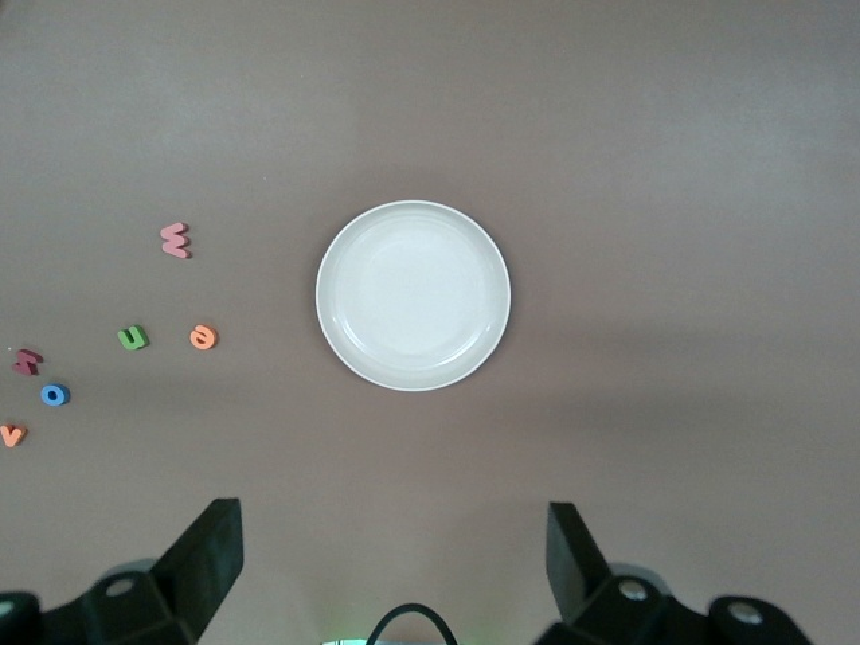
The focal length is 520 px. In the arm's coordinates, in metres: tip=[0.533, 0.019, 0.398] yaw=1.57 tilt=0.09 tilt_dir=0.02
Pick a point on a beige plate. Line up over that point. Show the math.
Beige plate: at (414, 296)
Going straight down, the gripper lands at: (418, 303)
Gap right in the image: about -0.003 m
Gap up in the image: about 0.007 m
Image right, in the arm's axes = (cos(yaw), sin(yaw)) = (cos(1.57), sin(1.57)) = (0.001, 1.000)
Image up, in the arm's axes = (-sin(yaw), cos(yaw)) = (-1.000, 0.001)
Move = gap right * image right + gap up * image up = -0.003 * (0.001, 1.000) + 0.007 * (-1.000, 0.001) = (-0.007, -0.003) m
Goal = tip + move = (0.533, 0.019) + (-0.007, -0.003) = (0.526, 0.016) m
Distance to move = sqrt((-0.007)^2 + (-0.003)^2) = 0.008 m
Lined up before moving (within 0.02 m)? 0.008 < 0.02, so yes
